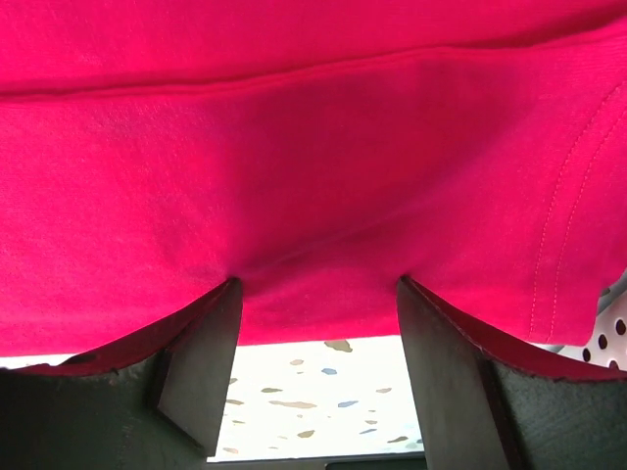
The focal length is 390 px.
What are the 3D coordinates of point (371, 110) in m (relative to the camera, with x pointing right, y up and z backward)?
(0.013, 0.034, -0.099)

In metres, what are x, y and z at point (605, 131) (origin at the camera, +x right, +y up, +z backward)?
(0.078, 0.030, -0.105)

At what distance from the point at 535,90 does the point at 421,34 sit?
3.4 cm

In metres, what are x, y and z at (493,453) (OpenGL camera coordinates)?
(0.032, -0.039, -0.070)

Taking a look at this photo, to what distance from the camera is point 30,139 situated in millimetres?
102

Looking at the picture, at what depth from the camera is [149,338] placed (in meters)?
0.087

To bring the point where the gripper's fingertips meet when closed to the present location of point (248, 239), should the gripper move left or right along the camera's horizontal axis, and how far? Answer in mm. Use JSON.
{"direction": "left", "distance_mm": 23}

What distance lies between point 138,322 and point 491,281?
0.466ft

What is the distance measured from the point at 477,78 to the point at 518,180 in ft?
0.123

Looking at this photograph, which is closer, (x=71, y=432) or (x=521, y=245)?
(x=71, y=432)

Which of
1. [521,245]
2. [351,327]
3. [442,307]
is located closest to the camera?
[442,307]

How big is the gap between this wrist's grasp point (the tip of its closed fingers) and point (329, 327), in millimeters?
23

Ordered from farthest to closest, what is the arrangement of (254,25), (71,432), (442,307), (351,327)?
(351,327)
(442,307)
(254,25)
(71,432)

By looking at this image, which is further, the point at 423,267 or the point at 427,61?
the point at 423,267

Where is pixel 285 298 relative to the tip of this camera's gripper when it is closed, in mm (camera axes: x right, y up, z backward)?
(-12, -4, 0)

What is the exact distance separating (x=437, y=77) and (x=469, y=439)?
0.268ft

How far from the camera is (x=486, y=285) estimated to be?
14.8 cm

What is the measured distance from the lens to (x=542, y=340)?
16.7cm

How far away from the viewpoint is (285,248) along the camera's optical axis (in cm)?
13.2

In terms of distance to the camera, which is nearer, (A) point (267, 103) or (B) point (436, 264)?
(A) point (267, 103)

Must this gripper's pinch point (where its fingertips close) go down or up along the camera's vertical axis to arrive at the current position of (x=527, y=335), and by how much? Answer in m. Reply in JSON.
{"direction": "down", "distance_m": 0.023}

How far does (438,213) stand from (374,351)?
9.4 cm

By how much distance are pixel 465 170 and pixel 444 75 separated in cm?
3.0

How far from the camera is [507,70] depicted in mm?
93

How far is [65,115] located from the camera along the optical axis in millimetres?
97

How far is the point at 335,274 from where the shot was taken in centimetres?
14.2

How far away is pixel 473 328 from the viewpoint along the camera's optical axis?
94 mm
